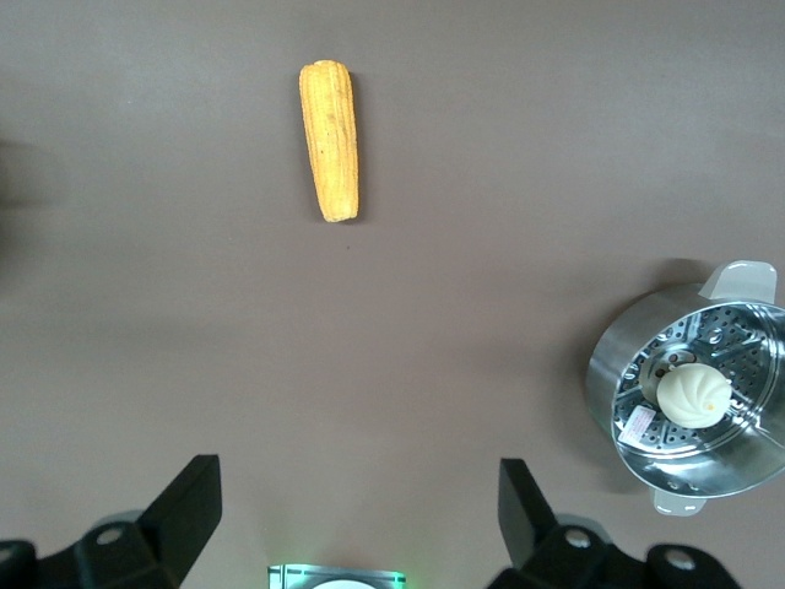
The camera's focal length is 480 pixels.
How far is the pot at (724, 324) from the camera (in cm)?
56.3
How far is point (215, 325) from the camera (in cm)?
56.8
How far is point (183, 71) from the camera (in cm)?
48.9
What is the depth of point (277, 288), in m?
0.555
